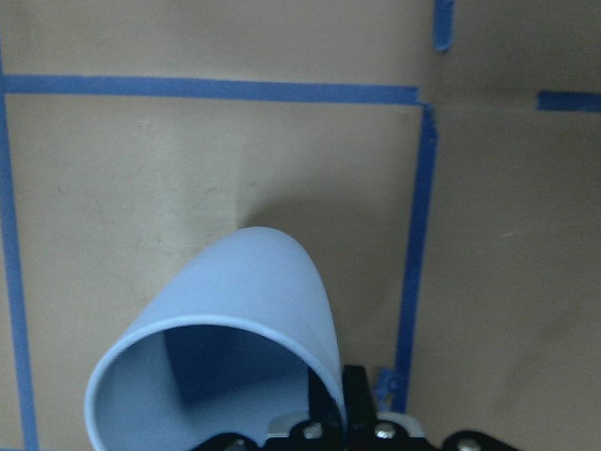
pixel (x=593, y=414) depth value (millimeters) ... 280
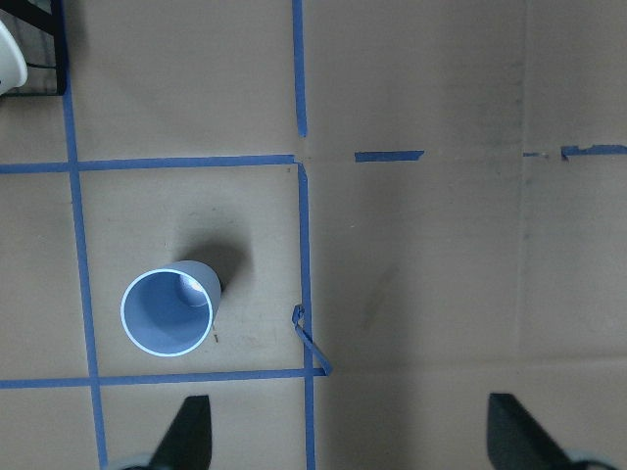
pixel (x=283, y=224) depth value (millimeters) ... 488
